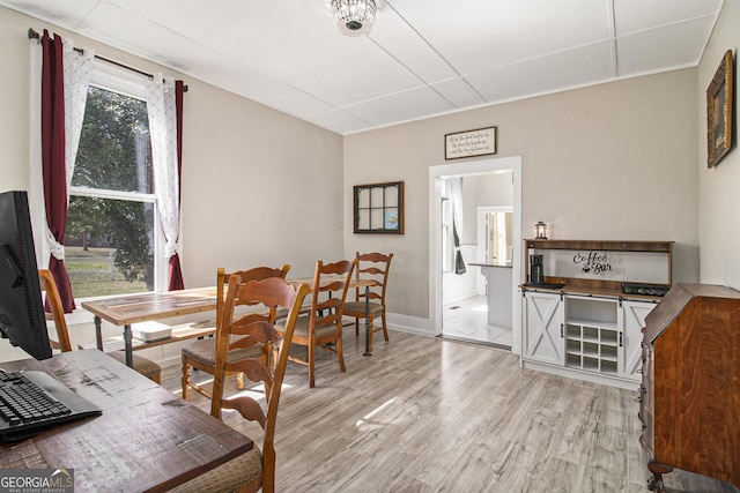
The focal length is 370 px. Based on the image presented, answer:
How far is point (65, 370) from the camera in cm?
130

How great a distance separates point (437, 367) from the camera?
3545 millimetres

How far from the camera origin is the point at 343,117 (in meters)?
4.68

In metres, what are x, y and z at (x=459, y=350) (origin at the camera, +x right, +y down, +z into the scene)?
(1.00, 1.16, 4.08)

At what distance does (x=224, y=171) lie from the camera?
3.79 m

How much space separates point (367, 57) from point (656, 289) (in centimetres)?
315

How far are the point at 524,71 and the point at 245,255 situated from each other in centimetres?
333

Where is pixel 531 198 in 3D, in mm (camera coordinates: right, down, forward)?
(1727, -520, 3922)

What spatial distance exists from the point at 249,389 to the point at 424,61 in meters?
3.15

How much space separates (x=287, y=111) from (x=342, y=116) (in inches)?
27.0

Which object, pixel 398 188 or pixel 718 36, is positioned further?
pixel 398 188

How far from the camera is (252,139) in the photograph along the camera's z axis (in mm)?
4086

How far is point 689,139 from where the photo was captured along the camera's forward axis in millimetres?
3146

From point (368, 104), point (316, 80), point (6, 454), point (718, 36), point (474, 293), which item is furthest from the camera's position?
point (474, 293)

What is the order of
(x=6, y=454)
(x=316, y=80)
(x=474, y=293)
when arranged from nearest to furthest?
1. (x=6, y=454)
2. (x=316, y=80)
3. (x=474, y=293)

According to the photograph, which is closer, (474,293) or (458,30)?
(458,30)

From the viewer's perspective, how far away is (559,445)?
2227mm

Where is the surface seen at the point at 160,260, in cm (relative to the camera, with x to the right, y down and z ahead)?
(-192, 13, 334)

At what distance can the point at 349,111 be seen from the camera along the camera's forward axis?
4.48 m

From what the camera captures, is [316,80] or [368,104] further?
[368,104]

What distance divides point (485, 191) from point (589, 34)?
5261 mm

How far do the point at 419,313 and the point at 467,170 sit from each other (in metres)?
1.90

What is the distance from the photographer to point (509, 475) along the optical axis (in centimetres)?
195
